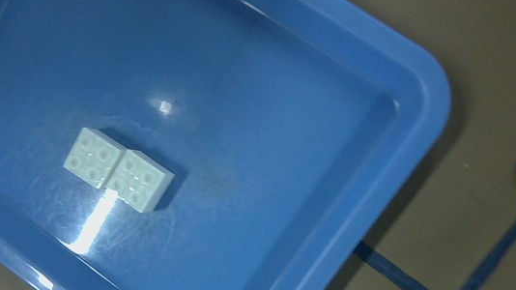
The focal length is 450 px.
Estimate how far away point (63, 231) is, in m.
0.339
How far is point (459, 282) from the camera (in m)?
0.290
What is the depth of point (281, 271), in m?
0.310
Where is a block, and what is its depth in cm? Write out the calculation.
Pixel: (95, 155)
Edges: (80, 178), (105, 135)
Apparent span = √((105 - 80)² + (178 - 135)²) = 50 px
True span ≈ 3.5 cm
Distance from the camera = focal length · true span / apparent span = 450 · 3.5 / 50 = 31.5 cm
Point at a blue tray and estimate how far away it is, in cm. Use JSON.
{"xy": [290, 111], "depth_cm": 30.1}
